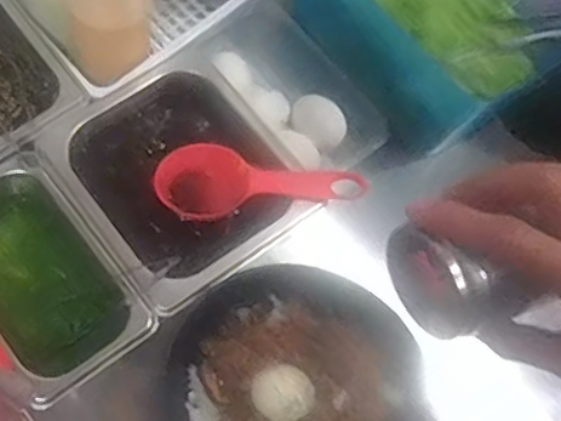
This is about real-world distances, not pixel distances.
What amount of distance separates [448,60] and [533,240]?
0.281 m

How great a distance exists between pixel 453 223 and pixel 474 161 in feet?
1.023

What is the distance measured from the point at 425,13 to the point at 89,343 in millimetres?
379

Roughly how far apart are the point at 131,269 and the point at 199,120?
0.480 feet

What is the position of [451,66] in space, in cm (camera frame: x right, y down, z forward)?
(12.6, -11.2, 60.3)

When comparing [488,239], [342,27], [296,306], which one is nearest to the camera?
[488,239]

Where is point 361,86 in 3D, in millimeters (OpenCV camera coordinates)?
(63, -104, 634)

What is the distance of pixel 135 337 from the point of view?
0.492 metres

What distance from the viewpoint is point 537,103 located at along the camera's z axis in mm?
865

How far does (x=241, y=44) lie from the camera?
0.677 m

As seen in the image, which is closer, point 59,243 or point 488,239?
point 488,239

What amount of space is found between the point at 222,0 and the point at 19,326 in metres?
0.353

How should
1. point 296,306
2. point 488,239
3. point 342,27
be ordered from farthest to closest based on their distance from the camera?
point 342,27, point 296,306, point 488,239

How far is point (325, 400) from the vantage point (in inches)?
20.07

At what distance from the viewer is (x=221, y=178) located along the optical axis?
1.824 ft

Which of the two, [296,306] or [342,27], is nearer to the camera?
[296,306]

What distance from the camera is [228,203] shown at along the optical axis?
555 millimetres

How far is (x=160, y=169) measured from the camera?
549mm

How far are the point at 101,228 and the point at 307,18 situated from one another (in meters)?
0.275

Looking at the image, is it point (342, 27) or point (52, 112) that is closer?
point (52, 112)

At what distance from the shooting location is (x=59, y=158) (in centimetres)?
52.5

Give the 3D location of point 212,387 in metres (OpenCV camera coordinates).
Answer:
(-0.049, 0.124, 0.498)

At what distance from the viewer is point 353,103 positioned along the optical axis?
642mm
